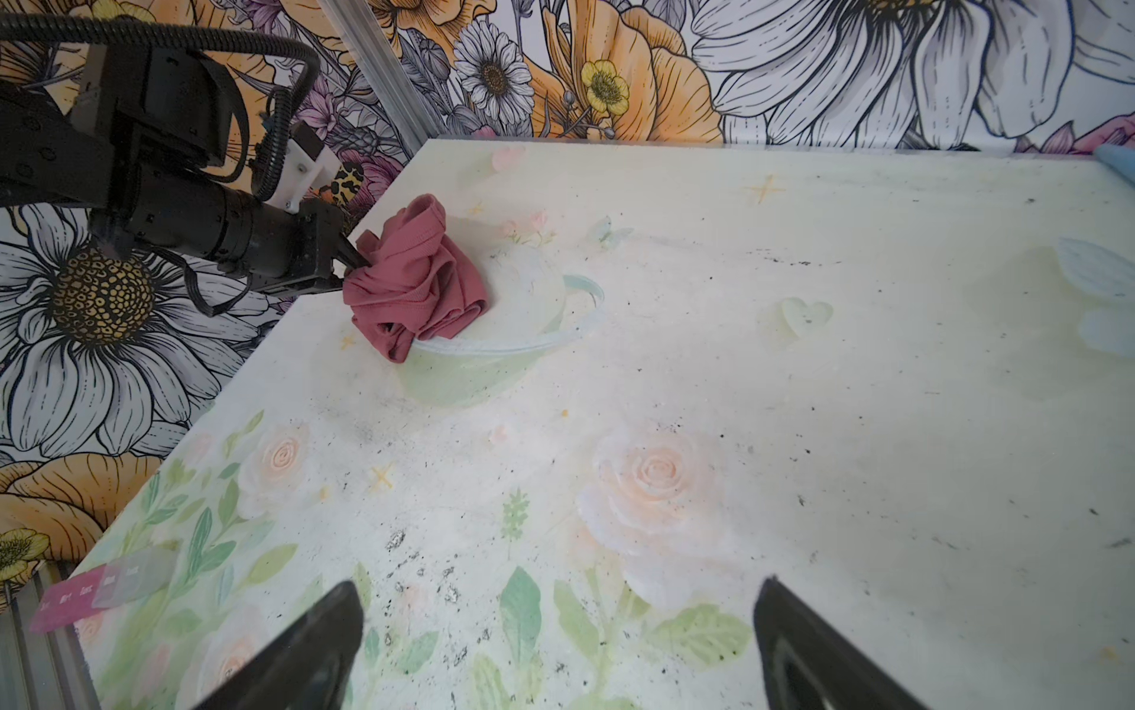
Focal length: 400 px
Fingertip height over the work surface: 0.18 m.
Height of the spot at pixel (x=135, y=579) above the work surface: 0.02 m.
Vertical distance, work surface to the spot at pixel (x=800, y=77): 0.04 m.
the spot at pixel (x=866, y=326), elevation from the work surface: 0.00 m.
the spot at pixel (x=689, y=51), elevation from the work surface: 0.07 m.
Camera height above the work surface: 0.28 m.
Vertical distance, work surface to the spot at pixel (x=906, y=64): 0.05 m.
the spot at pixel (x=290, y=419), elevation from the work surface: 0.00 m.
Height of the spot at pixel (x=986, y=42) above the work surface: 0.06 m.
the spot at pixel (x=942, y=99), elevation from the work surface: 0.02 m.
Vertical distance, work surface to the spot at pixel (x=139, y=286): 0.11 m.
